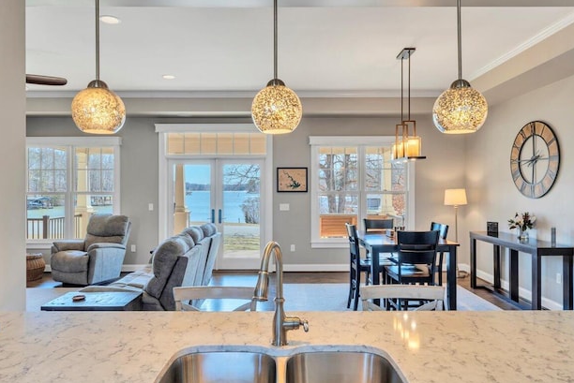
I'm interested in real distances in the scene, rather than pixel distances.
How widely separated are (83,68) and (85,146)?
2.06 metres

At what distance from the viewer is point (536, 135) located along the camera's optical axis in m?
4.48

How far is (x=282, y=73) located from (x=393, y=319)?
3.90m

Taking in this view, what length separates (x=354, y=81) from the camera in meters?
5.22

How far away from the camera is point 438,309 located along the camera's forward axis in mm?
2142

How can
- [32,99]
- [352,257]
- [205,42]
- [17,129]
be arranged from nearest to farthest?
[17,129]
[205,42]
[352,257]
[32,99]

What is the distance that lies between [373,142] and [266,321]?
5.23 m

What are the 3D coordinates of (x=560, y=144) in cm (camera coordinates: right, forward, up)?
(297, 410, 51)

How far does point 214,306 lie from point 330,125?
351 cm

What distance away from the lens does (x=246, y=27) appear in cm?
340

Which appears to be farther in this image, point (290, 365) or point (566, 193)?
point (566, 193)

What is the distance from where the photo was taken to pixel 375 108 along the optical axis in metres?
5.79

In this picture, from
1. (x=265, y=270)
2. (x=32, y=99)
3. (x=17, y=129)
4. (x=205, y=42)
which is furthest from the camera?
(x=32, y=99)

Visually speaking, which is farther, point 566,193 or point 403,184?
point 403,184

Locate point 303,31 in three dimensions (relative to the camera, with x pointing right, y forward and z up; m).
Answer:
(0.15, 3.48, 1.50)

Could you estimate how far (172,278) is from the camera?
3098 millimetres

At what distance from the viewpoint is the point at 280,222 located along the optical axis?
6278 mm

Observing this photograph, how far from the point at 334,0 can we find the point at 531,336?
2.06m

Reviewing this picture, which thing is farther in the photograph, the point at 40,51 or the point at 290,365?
the point at 40,51

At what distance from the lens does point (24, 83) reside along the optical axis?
2012mm

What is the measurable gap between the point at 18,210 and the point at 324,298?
3.59 metres

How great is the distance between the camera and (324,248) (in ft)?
20.6

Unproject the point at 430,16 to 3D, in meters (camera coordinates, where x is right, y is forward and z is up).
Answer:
(1.23, 3.20, 1.50)
